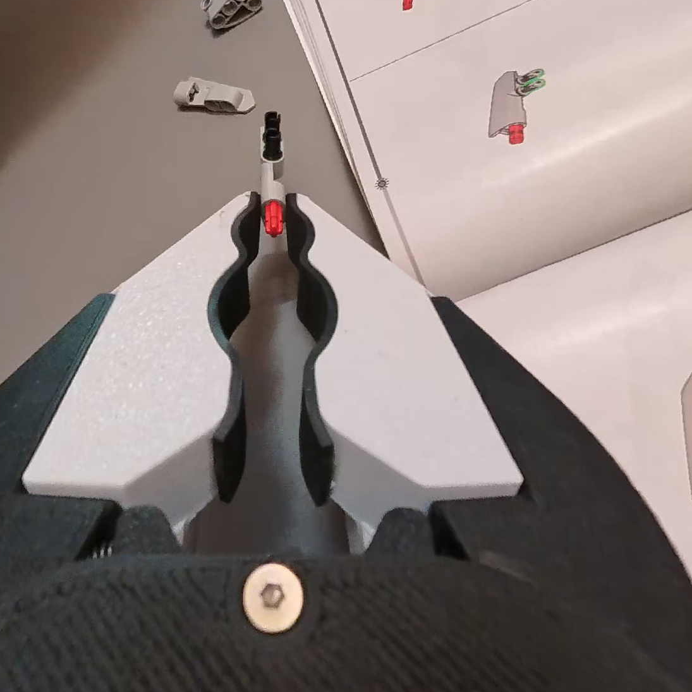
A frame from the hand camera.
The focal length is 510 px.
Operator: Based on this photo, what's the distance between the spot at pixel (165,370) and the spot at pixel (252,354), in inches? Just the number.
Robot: 3.5
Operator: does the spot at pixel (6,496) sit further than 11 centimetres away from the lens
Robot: No.
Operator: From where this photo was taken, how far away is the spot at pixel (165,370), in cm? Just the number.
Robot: 7.8
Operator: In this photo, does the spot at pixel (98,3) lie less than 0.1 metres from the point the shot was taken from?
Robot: No.
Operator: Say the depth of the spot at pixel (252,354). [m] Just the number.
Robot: 0.166
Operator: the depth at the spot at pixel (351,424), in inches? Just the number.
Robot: 3.0
